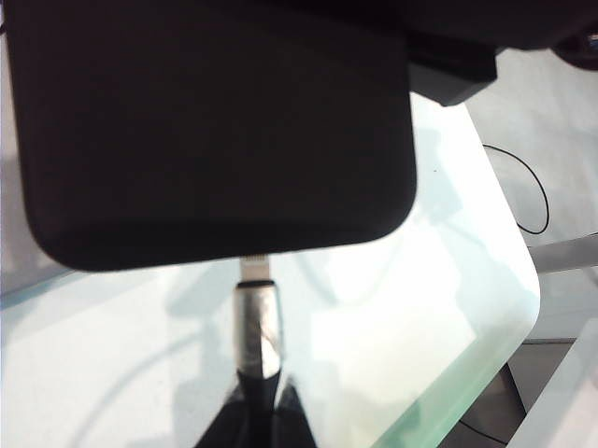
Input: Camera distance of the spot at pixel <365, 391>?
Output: 0.262 m or so.
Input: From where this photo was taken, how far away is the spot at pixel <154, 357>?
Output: Roughly 0.193 m from the viewpoint.
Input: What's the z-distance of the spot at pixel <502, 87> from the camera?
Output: Its depth is about 1.852 m.
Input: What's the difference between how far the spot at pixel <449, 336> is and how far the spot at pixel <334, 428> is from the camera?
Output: About 0.074 m.
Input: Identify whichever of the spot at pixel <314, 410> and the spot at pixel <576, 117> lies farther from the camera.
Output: It's the spot at pixel <576, 117>.
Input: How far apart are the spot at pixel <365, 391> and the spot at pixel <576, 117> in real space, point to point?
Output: Roughly 2.547 m in a straight line.
